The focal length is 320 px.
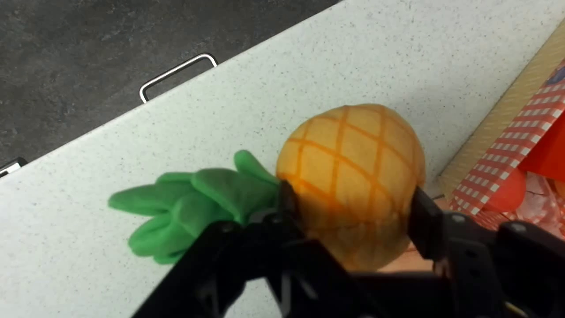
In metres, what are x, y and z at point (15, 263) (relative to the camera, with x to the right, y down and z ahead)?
(-0.277, 0.107, 0.334)

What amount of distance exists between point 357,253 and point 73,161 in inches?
11.49

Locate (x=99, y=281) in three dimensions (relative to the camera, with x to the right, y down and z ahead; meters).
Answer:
(-0.195, 0.129, 0.343)

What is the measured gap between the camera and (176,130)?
0.31 meters

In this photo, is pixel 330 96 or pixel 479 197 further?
pixel 330 96

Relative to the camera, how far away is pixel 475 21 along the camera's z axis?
30.0cm

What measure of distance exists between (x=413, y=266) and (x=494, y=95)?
18.7cm

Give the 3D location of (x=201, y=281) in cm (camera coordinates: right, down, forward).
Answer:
(-2.3, 3.4, 9.1)

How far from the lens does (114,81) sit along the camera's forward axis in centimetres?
113.5

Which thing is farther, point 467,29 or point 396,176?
point 467,29

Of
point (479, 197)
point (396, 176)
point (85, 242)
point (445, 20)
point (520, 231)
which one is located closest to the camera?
point (520, 231)

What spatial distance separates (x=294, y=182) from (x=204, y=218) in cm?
4.6

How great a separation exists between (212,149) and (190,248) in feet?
0.72

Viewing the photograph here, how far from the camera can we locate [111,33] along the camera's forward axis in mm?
1101

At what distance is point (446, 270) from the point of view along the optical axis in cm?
9.5

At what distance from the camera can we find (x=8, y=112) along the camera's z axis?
114.8 centimetres

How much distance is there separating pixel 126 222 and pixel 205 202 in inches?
8.57

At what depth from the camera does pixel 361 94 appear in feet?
1.02

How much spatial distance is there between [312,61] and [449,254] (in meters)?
0.24

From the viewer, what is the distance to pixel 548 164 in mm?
258

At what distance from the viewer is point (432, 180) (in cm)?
33.5

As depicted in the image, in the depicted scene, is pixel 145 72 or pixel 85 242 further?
pixel 145 72

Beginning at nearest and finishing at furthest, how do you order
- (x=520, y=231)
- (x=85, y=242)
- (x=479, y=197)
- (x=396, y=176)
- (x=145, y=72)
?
(x=520, y=231) < (x=396, y=176) < (x=479, y=197) < (x=85, y=242) < (x=145, y=72)
